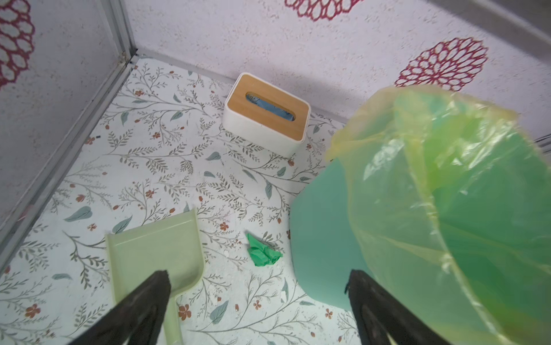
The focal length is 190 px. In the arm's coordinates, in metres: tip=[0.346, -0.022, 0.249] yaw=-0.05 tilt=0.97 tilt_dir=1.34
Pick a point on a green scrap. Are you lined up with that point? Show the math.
Green scrap: at (265, 256)
Spot straight below the gripper: (216, 281)
Offset right in the picture ≈ 0.079 m
Offset up in the picture ≈ 0.034 m
Picture right, in the arm's axes = (cos(yaw), sin(yaw)) = (cos(-0.05), sin(-0.05)) = (0.999, -0.050)
Picture up, in the arm's axes = (-sin(yaw), cos(yaw)) = (0.050, 0.999)
Move = offset right × picture right + offset up × picture up = 0.079 × (0.999, -0.050) + 0.034 × (0.050, 0.999) = (0.081, 0.030) m
New position = tip + move = (0.346, -0.022) + (0.081, 0.030) = (0.427, 0.008) m
Distance to move = √(0.081² + 0.030²) = 0.086 m
Lined up (within 0.02 m)? 0.086 ≥ 0.02, so no
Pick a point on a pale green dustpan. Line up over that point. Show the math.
Pale green dustpan: at (161, 246)
Spot straight below the gripper: (216, 281)
Offset right in the picture ≈ -0.089 m
Offset up in the picture ≈ 0.047 m
Picture right, in the arm's axes = (cos(yaw), sin(yaw)) = (cos(-0.05), sin(-0.05)) = (0.999, -0.050)
Picture up, in the arm's axes = (-sin(yaw), cos(yaw)) = (0.050, 0.999)
Move = offset right × picture right + offset up × picture up = -0.089 × (0.999, -0.050) + 0.047 × (0.050, 0.999) = (-0.087, 0.051) m
New position = tip + move = (0.346, -0.022) + (-0.087, 0.051) = (0.259, 0.029) m
Distance to move = √((-0.087)² + 0.051²) = 0.101 m
Lined up before the move (within 0.02 m)? 0.101 ≥ 0.02, so no
